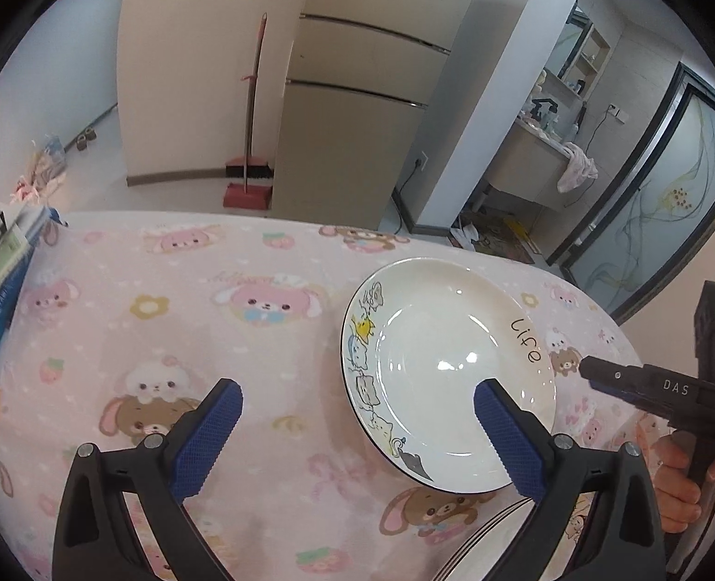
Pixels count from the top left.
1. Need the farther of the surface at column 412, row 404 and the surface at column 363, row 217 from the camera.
the surface at column 363, row 217
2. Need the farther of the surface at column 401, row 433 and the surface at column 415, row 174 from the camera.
the surface at column 415, row 174
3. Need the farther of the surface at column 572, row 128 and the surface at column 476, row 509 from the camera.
the surface at column 572, row 128
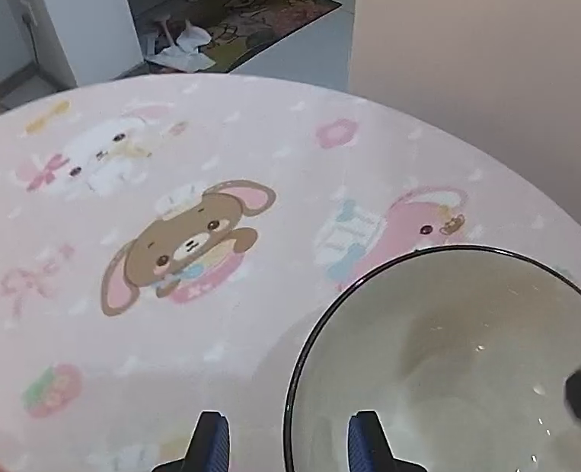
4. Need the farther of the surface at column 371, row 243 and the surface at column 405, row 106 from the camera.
the surface at column 405, row 106
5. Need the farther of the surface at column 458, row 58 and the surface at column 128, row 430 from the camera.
the surface at column 458, row 58
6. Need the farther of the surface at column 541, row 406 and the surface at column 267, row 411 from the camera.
the surface at column 267, row 411
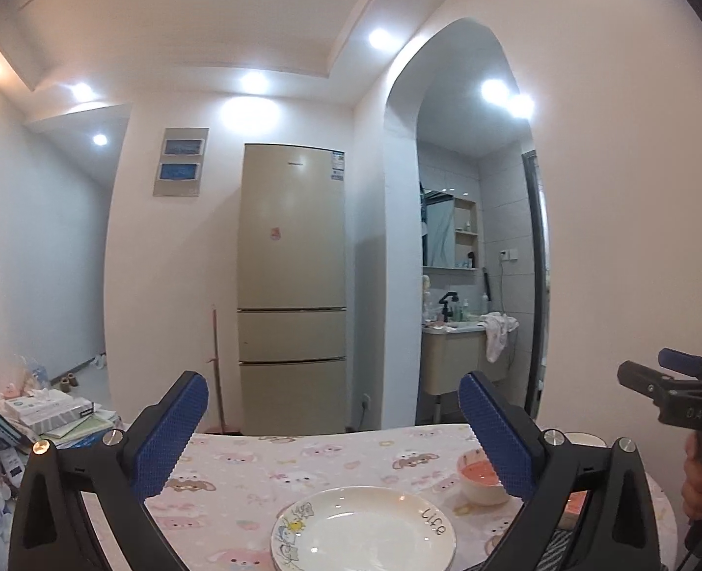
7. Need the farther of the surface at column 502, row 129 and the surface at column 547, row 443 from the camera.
the surface at column 502, row 129
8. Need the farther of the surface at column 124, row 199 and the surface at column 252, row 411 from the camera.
the surface at column 124, row 199
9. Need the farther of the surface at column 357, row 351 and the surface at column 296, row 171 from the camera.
the surface at column 357, row 351
